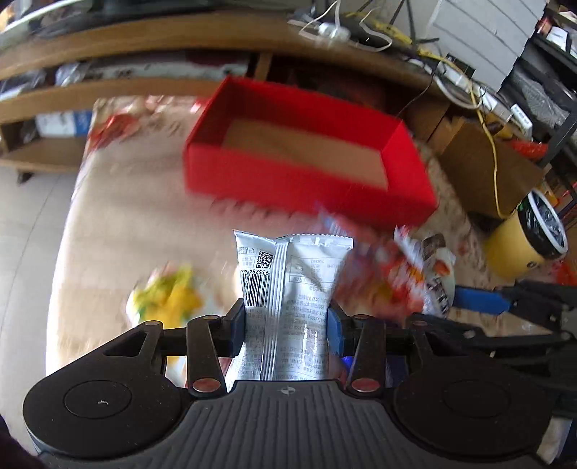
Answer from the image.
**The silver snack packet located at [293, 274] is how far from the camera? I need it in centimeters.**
14 cm

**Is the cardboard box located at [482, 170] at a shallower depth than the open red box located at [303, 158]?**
nope

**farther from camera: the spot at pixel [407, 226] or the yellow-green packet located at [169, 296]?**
the spot at pixel [407, 226]

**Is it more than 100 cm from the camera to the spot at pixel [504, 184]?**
nope

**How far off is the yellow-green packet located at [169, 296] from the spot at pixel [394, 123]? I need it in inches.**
15 in

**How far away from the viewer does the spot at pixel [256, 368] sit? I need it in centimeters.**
12 cm

